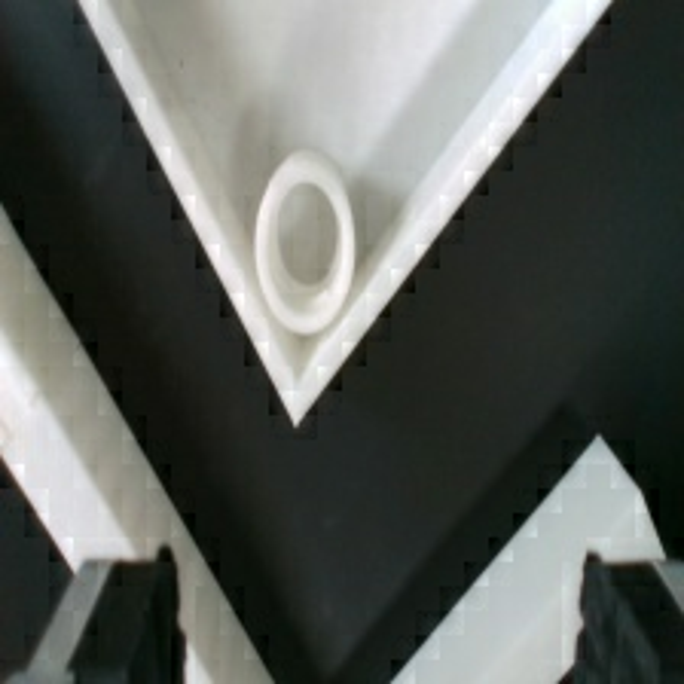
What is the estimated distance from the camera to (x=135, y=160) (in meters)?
0.177

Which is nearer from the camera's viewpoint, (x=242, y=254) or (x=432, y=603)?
(x=242, y=254)

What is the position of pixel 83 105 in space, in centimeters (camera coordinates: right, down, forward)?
(-9.4, -4.6, 17.3)

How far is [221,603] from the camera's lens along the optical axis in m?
0.197

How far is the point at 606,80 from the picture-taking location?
180 mm

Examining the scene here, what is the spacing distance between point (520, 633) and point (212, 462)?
12.8 cm

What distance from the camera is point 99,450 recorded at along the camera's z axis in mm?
173

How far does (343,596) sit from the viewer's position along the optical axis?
0.693 ft

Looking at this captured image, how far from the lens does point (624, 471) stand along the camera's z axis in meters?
0.193

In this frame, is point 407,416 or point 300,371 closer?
point 300,371

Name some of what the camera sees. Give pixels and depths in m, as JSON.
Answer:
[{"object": "panel", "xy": [459, 123], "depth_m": 0.181}]

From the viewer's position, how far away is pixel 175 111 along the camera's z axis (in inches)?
6.39

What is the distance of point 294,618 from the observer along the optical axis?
8.36 inches

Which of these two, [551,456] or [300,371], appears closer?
[300,371]

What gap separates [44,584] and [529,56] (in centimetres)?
22.5

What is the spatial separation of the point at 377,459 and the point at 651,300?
0.116 metres

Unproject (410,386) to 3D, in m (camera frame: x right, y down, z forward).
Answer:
(0.026, 0.011, 0.196)

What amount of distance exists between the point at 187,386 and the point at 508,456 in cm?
13.3
